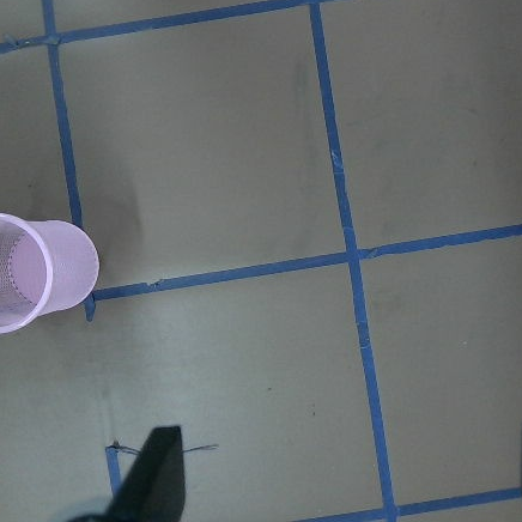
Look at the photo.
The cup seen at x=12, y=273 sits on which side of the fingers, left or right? Left.
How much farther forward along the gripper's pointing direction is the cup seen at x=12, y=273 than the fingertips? Approximately 13.7 inches.
